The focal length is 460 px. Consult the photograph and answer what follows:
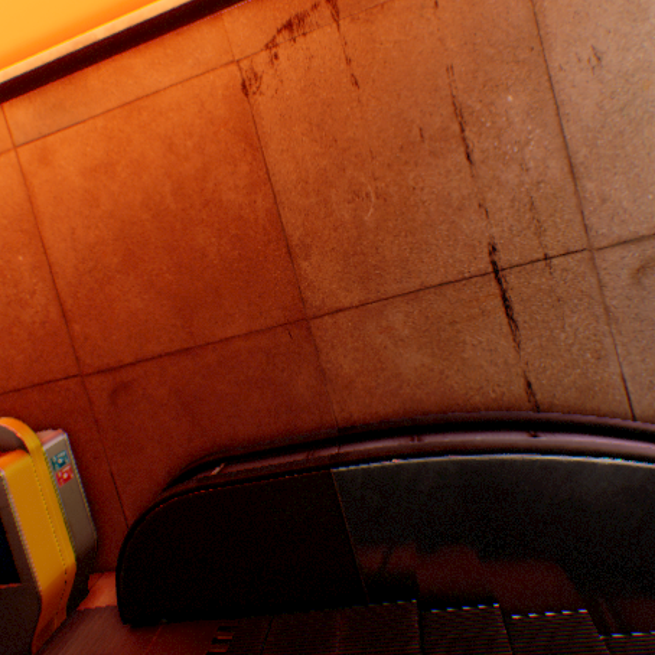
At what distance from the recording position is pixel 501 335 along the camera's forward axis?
2.50 meters

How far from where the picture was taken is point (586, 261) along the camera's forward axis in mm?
2373

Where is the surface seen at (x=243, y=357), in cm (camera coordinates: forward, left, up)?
(273, 51, -16)

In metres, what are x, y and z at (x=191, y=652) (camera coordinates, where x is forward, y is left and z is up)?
(2.25, 0.64, -1.49)

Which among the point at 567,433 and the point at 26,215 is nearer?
the point at 567,433

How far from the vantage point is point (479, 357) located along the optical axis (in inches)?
100

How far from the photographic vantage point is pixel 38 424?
303cm

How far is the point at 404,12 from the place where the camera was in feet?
7.34

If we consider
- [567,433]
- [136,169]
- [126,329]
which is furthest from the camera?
[126,329]

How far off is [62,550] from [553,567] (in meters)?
2.49

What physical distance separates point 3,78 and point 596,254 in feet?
11.0

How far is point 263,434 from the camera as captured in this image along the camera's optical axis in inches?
111

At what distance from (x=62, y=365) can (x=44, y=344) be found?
7.5 inches

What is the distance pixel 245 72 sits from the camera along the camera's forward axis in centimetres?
240

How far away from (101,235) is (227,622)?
2.21 m

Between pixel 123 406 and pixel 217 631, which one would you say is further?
pixel 123 406

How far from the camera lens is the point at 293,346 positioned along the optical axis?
267 cm

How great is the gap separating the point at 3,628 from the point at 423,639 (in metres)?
2.16

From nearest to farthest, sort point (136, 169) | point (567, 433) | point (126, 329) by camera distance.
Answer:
point (567, 433), point (136, 169), point (126, 329)

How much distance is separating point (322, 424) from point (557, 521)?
121 cm

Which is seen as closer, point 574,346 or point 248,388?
point 574,346

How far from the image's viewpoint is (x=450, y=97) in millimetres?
2294

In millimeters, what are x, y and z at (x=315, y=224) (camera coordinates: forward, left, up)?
(2518, 73, 580)
